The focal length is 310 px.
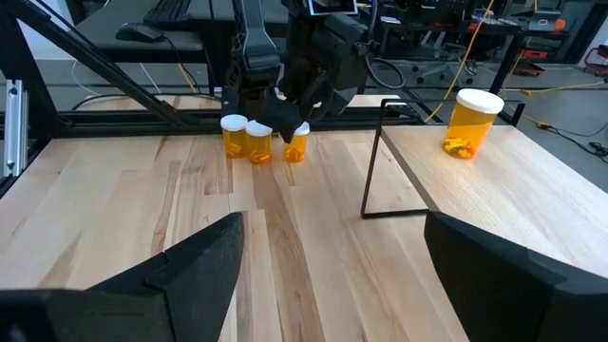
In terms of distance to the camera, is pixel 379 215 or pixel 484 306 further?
pixel 379 215

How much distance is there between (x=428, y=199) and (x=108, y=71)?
0.517 m

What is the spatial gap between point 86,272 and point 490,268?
40.9 cm

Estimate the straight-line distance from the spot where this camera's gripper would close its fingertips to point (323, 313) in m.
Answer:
0.261

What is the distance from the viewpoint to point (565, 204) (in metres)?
0.288

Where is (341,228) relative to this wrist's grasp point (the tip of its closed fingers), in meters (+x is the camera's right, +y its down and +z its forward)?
(0.035, 0.063, 0.325)

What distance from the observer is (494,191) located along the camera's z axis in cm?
29.5

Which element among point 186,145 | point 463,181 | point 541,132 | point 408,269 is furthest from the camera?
point 541,132

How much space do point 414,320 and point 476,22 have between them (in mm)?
2393

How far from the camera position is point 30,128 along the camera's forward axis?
1.683 ft

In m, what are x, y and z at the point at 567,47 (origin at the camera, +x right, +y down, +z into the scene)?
(3.541, -1.684, 4.180)

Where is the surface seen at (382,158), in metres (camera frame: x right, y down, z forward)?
(0.139, -0.024, 0.588)

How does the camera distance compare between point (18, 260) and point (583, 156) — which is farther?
point (583, 156)

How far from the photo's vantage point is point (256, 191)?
0.480m

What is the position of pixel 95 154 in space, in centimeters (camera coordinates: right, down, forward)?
(-36.0, -2.7, 51.2)

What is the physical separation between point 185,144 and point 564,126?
3361mm

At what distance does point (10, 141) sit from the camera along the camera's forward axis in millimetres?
463

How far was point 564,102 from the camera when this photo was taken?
323.9 cm

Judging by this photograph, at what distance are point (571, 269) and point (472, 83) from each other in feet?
12.446

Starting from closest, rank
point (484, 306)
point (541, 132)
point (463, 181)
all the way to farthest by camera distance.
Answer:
point (484, 306) < point (463, 181) < point (541, 132)

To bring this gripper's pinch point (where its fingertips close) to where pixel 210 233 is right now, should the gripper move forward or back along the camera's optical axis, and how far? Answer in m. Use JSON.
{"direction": "back", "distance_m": 0.023}

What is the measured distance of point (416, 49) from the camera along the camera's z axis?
10.931ft

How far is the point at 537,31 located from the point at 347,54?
279.2cm

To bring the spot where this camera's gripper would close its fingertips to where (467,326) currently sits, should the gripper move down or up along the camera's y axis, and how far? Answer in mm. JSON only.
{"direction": "down", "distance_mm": 24}

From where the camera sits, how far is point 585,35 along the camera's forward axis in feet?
13.122

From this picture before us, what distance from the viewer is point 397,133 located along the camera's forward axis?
372 millimetres

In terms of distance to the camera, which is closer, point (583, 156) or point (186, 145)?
point (186, 145)
